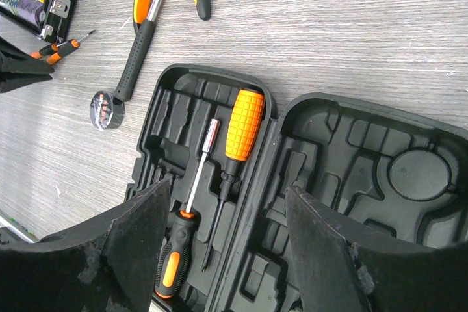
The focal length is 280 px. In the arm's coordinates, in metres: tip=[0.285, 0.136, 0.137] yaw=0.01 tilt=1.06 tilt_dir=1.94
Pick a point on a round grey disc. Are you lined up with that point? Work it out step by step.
Round grey disc: at (419, 169)
Where the gripper would land if it went straight down: (301, 184)
Offset right in the image ≈ 0.091 m
Offset up in the image ≈ 0.012 m
Image right, in the arm's axes = (cos(yaw), sin(yaw)) = (cos(0.01), sin(0.01)) = (1.000, 0.010)
Image up, in the arm's axes = (-sin(yaw), cos(yaw)) = (-0.010, 1.000)
Move = offset right × image right + offset up × image up = 0.091 × (1.000, 0.010) + 0.012 × (-0.010, 1.000) = (0.091, 0.013) m
New position = tip + move = (0.285, 0.136) + (0.091, 0.013) = (0.376, 0.149) m
Length of the move = √(0.091² + 0.013²) = 0.092 m
Lined up (within 0.02 m)? 0.092 ≥ 0.02, so no
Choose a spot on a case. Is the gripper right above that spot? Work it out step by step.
Case: at (394, 167)
Where the gripper would land if it went straight down: (301, 184)
Offset right in the image ≈ 0.075 m
Offset up in the image ≈ 0.013 m
Image right, in the arm's axes = (cos(yaw), sin(yaw)) = (cos(0.01), sin(0.01)) = (1.000, 0.010)
Image up, in the arm's axes = (-sin(yaw), cos(yaw)) = (-0.010, 1.000)
Move = offset right × image right + offset up × image up = 0.075 × (1.000, 0.010) + 0.013 × (-0.010, 1.000) = (0.075, 0.014) m
New position = tip + move = (0.285, 0.136) + (0.075, 0.014) = (0.360, 0.150) m
Length of the move = √(0.075² + 0.014²) = 0.076 m
Lined up (within 0.02 m)? 0.076 ≥ 0.02, so no
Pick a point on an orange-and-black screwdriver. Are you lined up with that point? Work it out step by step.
Orange-and-black screwdriver: at (245, 123)
Where the gripper would land if it went straight down: (301, 184)
Offset right in the image ≈ -0.037 m
Offset up in the image ≈ 0.052 m
Image right, in the arm's axes = (cos(yaw), sin(yaw)) = (cos(0.01), sin(0.01)) = (1.000, 0.010)
Image up, in the arm's axes = (-sin(yaw), cos(yaw)) = (-0.010, 1.000)
Move = offset right × image right + offset up × image up = -0.037 × (1.000, 0.010) + 0.052 × (-0.010, 1.000) = (-0.038, 0.052) m
New position = tip + move = (0.285, 0.136) + (-0.038, 0.052) = (0.247, 0.188) m
Length of the move = √((-0.038)² + 0.052²) = 0.064 m
Lined up (within 0.02 m)? 0.064 ≥ 0.02, so no
